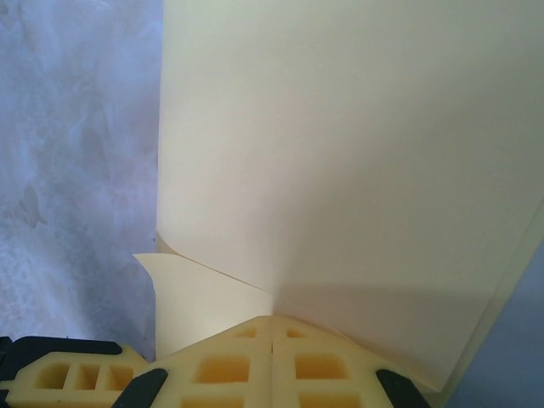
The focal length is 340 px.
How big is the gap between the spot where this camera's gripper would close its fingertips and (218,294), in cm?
2.3

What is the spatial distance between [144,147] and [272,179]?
0.182ft

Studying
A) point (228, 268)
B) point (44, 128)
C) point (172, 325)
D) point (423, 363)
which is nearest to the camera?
point (423, 363)

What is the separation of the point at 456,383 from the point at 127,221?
12.1 cm

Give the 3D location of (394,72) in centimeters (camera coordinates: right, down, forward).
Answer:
(2.2, -2.4, 6.0)

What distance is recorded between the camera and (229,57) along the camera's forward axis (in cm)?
8.3

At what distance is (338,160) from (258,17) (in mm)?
37

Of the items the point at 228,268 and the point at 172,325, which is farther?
the point at 172,325

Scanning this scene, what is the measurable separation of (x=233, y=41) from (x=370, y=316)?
72 mm

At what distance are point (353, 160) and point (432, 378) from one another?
4.9cm

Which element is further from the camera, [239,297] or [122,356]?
[122,356]

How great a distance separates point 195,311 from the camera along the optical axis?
4.58 inches

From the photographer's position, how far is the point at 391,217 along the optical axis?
2.63 inches

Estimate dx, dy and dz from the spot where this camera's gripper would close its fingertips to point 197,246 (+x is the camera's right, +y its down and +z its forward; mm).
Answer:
(-25, -23, 14)

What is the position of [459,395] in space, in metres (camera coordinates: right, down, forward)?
(0.038, 0.038, 0.066)

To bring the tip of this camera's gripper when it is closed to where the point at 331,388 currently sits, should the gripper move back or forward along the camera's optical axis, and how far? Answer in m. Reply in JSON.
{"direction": "back", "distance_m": 0.036}

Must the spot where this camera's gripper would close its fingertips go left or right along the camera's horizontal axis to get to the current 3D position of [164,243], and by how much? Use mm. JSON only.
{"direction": "left", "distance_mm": 39}

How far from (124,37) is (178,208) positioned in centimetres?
5.8

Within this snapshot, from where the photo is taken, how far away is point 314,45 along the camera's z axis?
68 millimetres

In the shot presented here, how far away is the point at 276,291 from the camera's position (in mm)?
90

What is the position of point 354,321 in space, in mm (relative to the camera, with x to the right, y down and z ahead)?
(19, 27, 78)

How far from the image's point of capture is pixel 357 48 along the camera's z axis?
0.063m

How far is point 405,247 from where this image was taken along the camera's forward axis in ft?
0.218

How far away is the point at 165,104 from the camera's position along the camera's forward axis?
4.03 inches

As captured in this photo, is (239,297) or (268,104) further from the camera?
(239,297)

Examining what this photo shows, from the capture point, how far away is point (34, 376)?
118mm

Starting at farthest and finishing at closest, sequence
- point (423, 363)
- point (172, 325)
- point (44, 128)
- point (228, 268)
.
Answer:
point (44, 128), point (172, 325), point (228, 268), point (423, 363)
